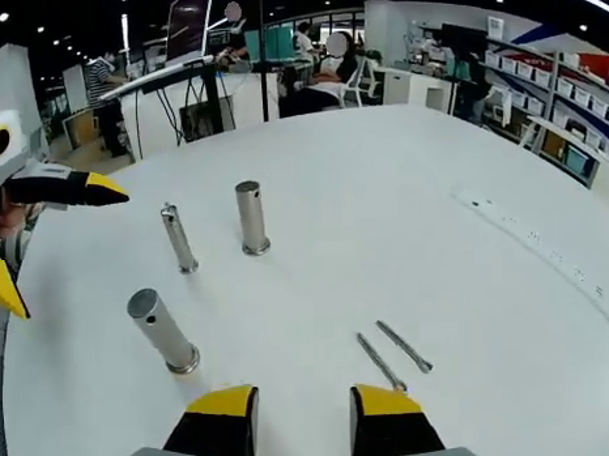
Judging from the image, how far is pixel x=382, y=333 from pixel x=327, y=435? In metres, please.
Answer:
about 0.081 m
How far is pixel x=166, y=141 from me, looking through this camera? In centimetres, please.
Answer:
about 175.6 cm
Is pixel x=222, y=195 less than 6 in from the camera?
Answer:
no
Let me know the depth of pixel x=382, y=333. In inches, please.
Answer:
about 7.0 in
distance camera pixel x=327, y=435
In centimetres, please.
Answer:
about 12.2 cm
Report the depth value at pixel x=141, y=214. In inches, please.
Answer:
about 12.2 in
